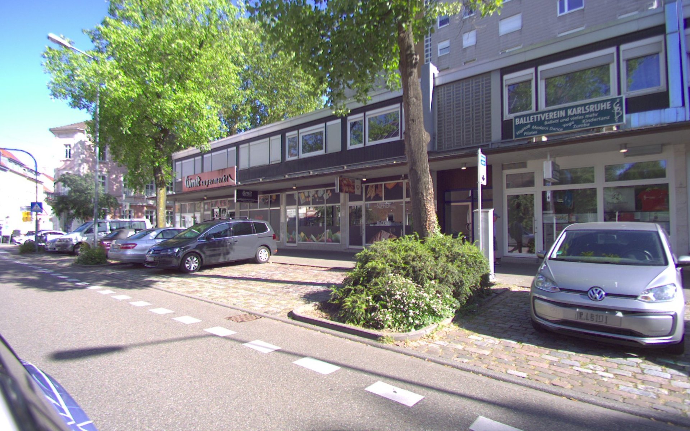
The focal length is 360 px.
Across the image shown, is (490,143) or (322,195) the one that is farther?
(322,195)

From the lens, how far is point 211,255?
1223 cm

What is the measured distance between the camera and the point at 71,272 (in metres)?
12.7

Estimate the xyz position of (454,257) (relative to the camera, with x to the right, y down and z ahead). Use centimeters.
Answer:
(201, 74, 628)

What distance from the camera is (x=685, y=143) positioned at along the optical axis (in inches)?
382

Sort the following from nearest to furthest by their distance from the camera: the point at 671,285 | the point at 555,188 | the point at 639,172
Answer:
the point at 671,285 → the point at 639,172 → the point at 555,188

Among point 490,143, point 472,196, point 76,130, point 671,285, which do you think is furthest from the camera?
point 76,130

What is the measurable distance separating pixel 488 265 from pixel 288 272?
6.82 metres

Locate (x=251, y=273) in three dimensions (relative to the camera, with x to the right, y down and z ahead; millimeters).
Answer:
(-2833, 1853, 11574)

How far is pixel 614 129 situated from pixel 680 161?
240 centimetres

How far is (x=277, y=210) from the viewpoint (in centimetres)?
2082

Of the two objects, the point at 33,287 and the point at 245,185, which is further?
the point at 245,185

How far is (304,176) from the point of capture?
16.2m

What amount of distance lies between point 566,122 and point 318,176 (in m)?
9.30

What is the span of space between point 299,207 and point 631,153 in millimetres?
14027

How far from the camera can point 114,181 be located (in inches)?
1651

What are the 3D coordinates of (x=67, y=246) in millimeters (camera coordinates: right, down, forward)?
(-14563, 1688, 19204)

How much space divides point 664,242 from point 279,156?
58.1 ft

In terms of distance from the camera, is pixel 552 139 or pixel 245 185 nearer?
pixel 552 139

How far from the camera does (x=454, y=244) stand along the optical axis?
6513 millimetres

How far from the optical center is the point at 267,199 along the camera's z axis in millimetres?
21513

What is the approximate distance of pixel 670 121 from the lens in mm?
9509

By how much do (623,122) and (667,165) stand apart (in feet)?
10.4
